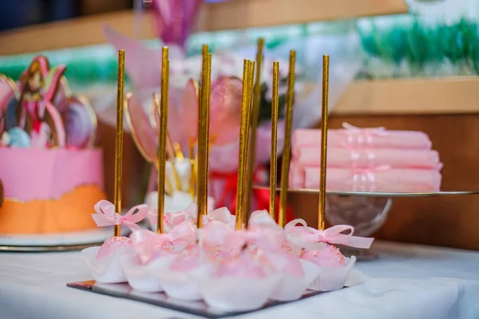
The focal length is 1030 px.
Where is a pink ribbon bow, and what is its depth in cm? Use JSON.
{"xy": [326, 235], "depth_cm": 78.1}
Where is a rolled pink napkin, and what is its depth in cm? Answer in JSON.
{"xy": [368, 158], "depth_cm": 96.2}
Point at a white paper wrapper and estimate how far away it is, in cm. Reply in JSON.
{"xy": [238, 292], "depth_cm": 68.5}
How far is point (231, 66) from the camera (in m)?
1.150
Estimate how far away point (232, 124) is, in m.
1.079
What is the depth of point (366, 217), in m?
1.013
